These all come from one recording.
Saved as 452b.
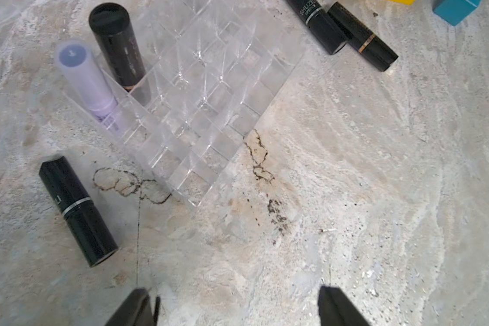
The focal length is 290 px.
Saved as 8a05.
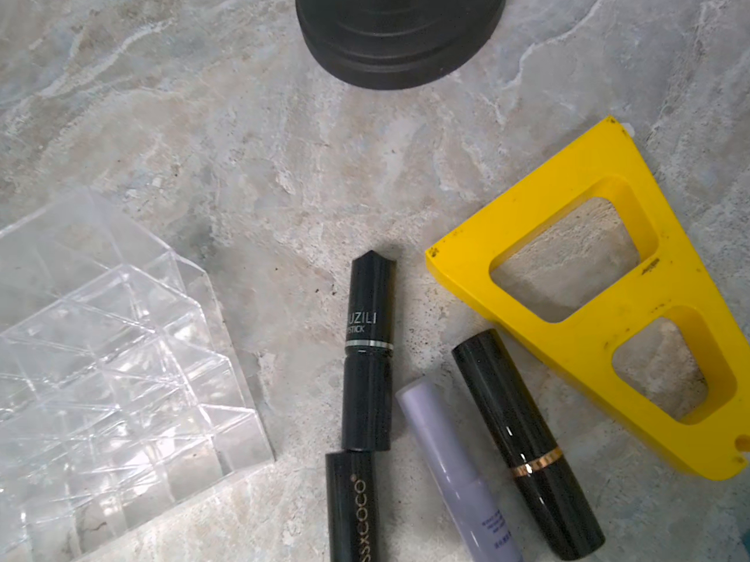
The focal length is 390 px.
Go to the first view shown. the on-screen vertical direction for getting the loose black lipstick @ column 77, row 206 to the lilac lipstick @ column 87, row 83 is up
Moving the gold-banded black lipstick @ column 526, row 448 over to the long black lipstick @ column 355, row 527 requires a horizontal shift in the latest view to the left.
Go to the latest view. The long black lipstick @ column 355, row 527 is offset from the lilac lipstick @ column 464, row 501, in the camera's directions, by 4.0 centimetres to the left, 0.9 centimetres down and 0.1 centimetres forward.
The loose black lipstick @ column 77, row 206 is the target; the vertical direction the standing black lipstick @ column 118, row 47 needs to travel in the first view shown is down.
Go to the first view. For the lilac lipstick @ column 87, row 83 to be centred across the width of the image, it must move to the right.
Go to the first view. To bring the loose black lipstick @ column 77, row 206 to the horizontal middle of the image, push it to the right.
